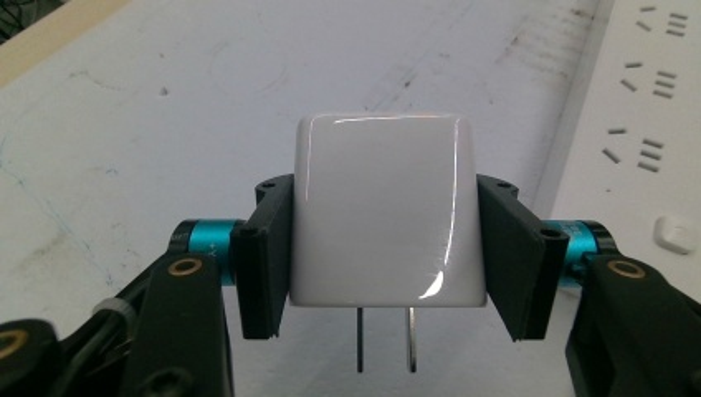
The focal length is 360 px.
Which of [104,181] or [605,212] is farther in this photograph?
[104,181]

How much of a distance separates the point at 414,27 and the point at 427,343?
19.0 centimetres

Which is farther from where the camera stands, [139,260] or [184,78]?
[184,78]

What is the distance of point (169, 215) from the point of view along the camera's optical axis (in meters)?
0.19

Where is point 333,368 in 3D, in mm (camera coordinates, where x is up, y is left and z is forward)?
(-72, 7, 151)

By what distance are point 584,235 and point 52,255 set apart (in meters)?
0.23

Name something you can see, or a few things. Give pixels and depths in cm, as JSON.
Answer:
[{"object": "white plug", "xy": [386, 212], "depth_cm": 7.8}]

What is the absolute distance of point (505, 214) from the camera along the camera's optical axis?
0.07 metres

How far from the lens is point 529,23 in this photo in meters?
0.23

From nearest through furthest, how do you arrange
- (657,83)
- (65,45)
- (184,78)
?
(657,83) → (184,78) → (65,45)

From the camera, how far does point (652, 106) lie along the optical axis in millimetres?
160

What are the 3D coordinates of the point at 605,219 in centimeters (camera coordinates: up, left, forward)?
(-0.8, -10.0, 13.9)

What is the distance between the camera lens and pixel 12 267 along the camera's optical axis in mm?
181

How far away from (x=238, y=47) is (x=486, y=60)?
0.518 ft

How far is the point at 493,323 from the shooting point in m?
0.15

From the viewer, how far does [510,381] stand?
0.476 feet

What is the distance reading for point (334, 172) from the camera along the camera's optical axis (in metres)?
0.08

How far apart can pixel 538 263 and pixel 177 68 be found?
0.797 feet
